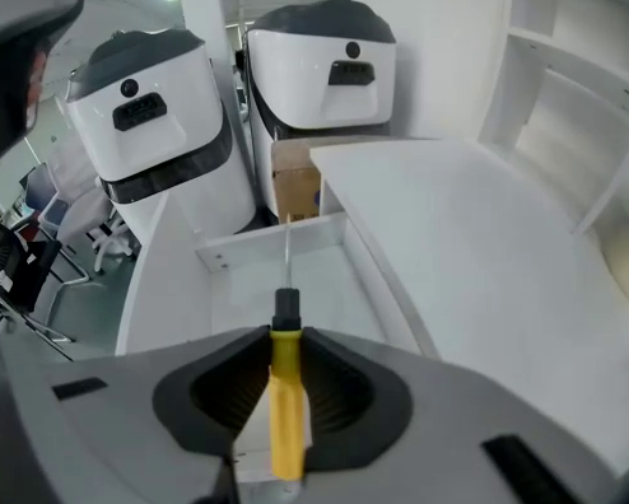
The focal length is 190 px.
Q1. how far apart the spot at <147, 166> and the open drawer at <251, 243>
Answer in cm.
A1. ~49.4 cm.

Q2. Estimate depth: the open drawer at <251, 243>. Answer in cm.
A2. ~32.6 cm.

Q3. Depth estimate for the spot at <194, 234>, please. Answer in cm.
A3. ~30.3 cm.

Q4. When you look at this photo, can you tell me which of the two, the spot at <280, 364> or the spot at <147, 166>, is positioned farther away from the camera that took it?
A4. The spot at <147, 166>.

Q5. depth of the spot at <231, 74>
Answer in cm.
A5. ~73.8 cm.

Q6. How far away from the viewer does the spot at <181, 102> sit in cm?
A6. ~38.4 cm.

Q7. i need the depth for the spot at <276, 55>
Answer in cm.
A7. ~38.6 cm.

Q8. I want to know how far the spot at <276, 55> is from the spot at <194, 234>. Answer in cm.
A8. ~56.2 cm.

